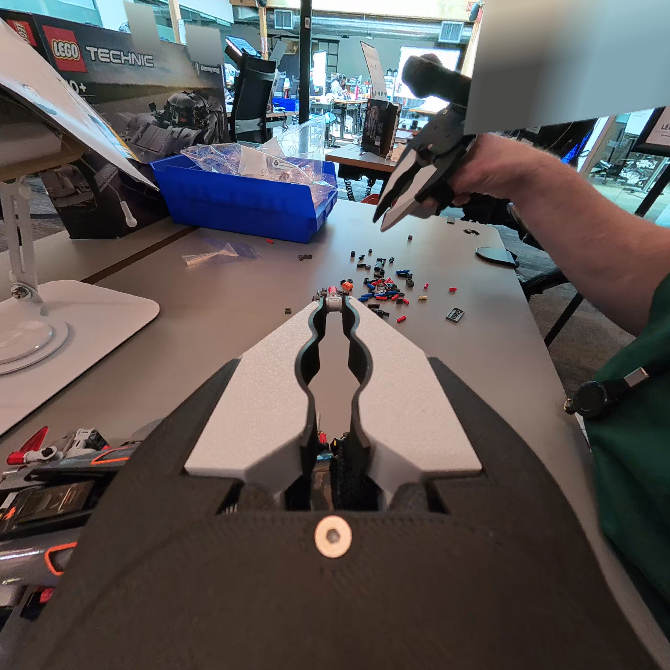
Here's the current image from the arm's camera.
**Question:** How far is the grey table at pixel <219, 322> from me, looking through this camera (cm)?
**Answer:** roughly 35.2 centimeters

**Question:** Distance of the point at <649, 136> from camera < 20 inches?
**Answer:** no

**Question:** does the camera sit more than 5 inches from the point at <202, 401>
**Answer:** no

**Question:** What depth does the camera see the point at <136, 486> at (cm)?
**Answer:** roughly 6.1 centimeters

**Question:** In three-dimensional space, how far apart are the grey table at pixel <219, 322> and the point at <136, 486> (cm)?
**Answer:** roughly 31.0 centimeters

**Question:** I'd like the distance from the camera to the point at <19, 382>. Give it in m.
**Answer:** roughly 0.259 meters

